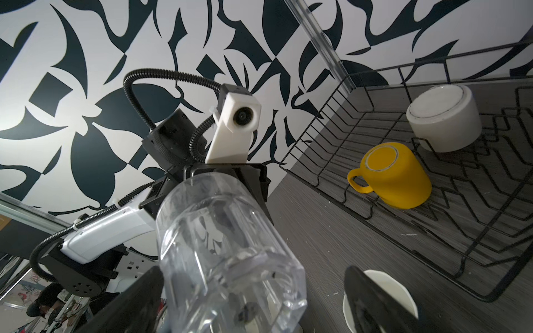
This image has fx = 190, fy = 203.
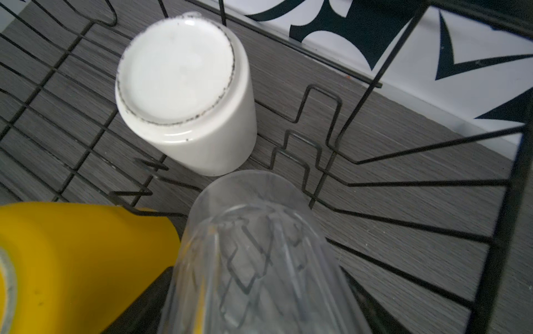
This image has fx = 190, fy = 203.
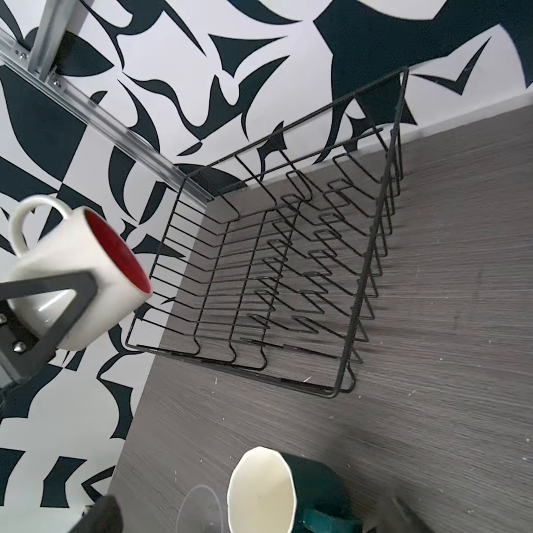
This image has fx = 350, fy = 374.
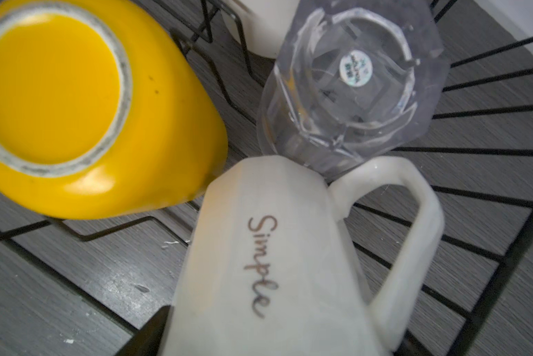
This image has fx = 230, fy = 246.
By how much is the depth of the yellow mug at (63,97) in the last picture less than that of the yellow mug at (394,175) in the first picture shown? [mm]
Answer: 225 millimeters
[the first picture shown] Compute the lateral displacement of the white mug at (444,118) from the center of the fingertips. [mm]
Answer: right by 296 millimeters
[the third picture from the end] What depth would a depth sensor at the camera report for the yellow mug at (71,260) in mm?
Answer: 79 millimeters
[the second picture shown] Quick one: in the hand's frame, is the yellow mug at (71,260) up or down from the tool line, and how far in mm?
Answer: up by 20 millimeters
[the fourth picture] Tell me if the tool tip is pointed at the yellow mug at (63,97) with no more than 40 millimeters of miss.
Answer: no
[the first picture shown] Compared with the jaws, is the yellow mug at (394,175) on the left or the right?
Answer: right
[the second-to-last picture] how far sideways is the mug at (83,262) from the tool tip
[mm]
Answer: left by 128 millimeters
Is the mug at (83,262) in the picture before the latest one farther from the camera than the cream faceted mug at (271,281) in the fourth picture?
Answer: yes
